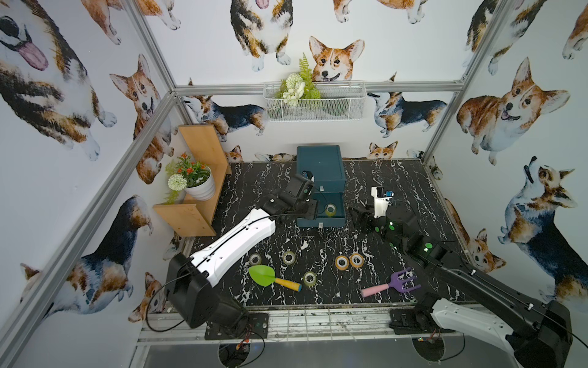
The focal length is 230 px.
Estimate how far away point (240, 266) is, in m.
0.884
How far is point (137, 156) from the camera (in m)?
0.704
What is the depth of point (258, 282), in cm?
83.2
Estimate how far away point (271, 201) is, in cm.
56.1
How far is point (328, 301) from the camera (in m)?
0.803
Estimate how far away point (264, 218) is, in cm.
52.3
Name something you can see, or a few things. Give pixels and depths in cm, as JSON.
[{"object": "yellow-green tape roll", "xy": [255, 259], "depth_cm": 89.9}, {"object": "green fern white flowers", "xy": [296, 86], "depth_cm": 80.6}, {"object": "purple pink toy fork", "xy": [397, 283], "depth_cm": 83.9}, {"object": "wooden corner shelf", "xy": [193, 217], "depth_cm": 83.9}, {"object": "white potted flower plant", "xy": [184, 175], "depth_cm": 88.8}, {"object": "green toy shovel", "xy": [264, 275], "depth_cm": 84.6}]
